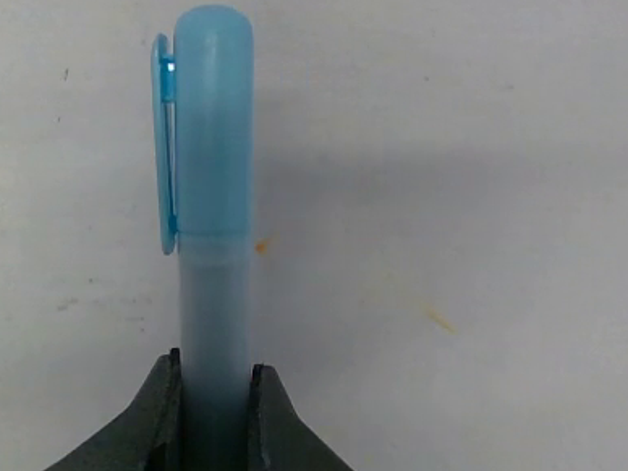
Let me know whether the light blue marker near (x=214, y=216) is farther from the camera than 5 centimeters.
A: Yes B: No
A
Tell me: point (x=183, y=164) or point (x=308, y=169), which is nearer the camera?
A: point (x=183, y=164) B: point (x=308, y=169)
A
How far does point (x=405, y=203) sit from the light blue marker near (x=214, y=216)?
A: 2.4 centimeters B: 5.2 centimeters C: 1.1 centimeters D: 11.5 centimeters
D
